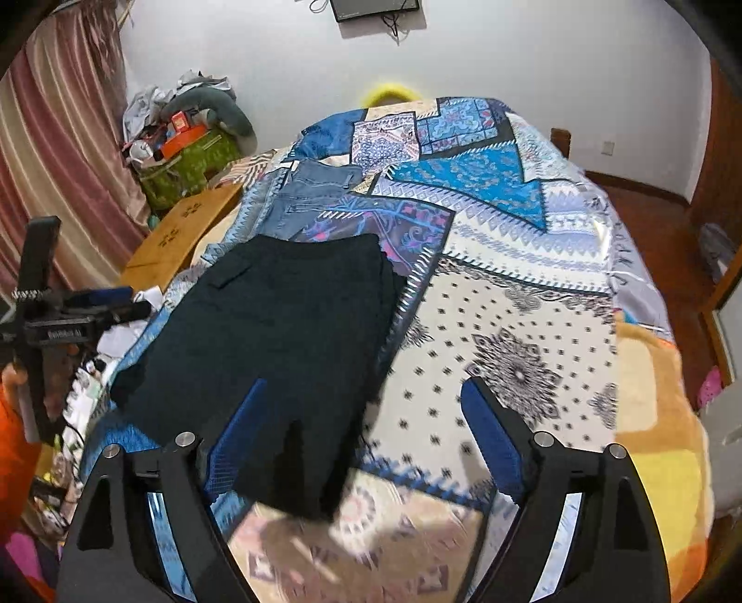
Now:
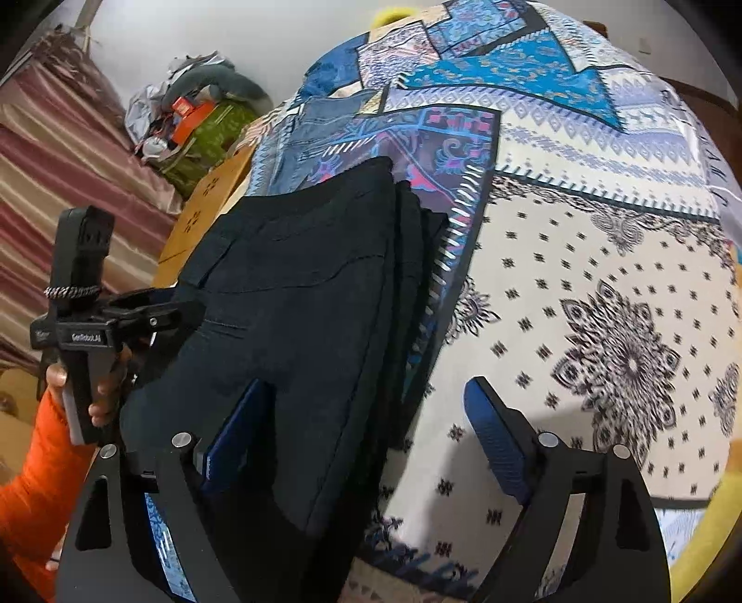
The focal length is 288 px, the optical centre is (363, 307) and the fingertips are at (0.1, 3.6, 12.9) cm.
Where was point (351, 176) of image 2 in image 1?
[354, 243]
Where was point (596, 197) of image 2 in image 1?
[510, 278]
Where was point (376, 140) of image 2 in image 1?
[364, 216]
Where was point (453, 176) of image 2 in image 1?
[413, 253]
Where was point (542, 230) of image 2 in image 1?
[466, 295]
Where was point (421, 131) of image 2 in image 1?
[396, 217]
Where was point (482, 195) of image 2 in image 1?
[430, 270]
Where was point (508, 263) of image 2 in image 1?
[441, 311]
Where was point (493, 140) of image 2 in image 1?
[445, 232]
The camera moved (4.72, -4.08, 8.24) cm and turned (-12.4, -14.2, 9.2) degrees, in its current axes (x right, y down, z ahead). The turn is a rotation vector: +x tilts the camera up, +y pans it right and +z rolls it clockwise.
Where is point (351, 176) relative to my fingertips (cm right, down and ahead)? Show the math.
In image 1: (354, 243)
Lens distortion: small
Corrected for the turn = (354, 243) rotated by (12.4, 14.2, -9.2) degrees = (412, 168)
Parallax in x = 412 - 351 = 61 px
Pixels from centre = 412 - 363 = 49 px
Depth = (focal length · move right - pixels from centre · move ahead) / parallax = (288 · 4.72 - 49 · 8.24) / 61 = (1359.36 - 403.76) / 61 = 955.6 / 61 = 15.7 cm
Right of the camera ≈ -0.7 cm
Down from the camera ≈ -7.7 cm
From the fingertips = (right, down, depth) - fingertips = (-0.7, -7.7, 15.7) - (0.1, 3.6, 12.9) = (-0.8, -11.3, 2.8) cm
Between the fingers? no
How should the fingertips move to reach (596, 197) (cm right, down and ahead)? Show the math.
In image 1: (510, 278)
Lens distortion: too large to triangulate
Estimated depth ≈ 15.8 cm
Right of the camera ≈ 18.4 cm
Down from the camera ≈ -8.6 cm
From the fingertips = (right, down, depth) - fingertips = (18.4, -8.6, 15.8) - (0.1, 3.6, 12.9) = (18.3, -12.2, 2.9) cm
Between the fingers? no
